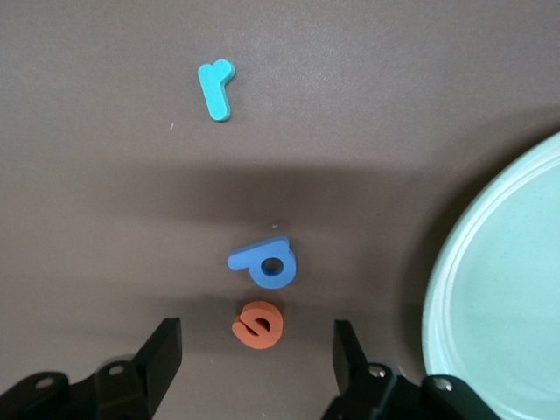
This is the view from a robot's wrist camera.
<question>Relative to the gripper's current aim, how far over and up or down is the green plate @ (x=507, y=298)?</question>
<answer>Right: 12.9 centimetres and up: 1.3 centimetres</answer>
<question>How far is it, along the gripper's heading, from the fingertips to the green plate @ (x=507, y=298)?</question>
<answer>Approximately 1.1 centimetres</answer>
